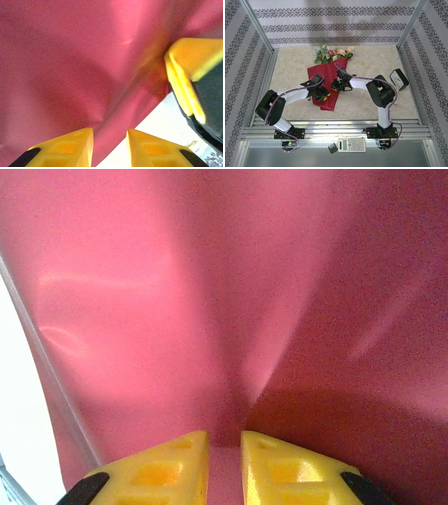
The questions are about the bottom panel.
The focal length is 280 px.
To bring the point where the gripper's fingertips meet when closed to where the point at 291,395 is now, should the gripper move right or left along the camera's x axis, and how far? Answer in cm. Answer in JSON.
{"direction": "right", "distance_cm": 1.8}

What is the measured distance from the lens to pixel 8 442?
383 millimetres

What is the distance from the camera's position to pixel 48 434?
250mm

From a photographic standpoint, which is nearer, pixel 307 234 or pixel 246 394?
pixel 307 234

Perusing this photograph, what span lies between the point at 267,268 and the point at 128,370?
82 mm

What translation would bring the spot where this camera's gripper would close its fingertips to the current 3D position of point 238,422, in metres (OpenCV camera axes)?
(0.004, -0.007, 0.001)

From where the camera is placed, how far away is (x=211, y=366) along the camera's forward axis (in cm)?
9.4

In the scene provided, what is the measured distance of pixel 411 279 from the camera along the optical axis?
5.5 cm

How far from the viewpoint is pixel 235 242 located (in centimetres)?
7.4

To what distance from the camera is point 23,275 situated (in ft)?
0.496

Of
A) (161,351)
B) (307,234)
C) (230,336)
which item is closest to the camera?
(307,234)

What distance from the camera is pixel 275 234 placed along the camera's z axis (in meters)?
0.068

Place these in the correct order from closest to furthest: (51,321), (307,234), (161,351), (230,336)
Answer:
1. (307,234)
2. (230,336)
3. (161,351)
4. (51,321)

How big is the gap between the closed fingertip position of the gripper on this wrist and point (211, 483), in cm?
3.1

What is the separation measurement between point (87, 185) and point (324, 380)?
0.343 ft

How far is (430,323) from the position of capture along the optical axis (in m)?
0.055

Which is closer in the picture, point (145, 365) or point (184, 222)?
point (184, 222)

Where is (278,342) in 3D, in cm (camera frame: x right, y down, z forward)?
(1.5, 0.1, 7.6)

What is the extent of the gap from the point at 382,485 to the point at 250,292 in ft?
0.200

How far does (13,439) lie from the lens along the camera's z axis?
0.354 metres

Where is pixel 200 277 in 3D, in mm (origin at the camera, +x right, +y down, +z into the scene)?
(-7, -19, 85)

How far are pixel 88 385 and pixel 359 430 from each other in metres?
0.134

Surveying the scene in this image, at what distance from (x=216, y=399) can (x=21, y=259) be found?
132 mm

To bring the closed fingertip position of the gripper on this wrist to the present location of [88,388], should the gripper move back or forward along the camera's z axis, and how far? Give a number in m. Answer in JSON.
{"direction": "forward", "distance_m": 0.058}

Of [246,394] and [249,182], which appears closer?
[249,182]

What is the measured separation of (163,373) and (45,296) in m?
0.087

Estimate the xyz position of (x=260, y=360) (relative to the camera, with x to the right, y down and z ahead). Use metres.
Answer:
(0.011, 0.006, 0.081)
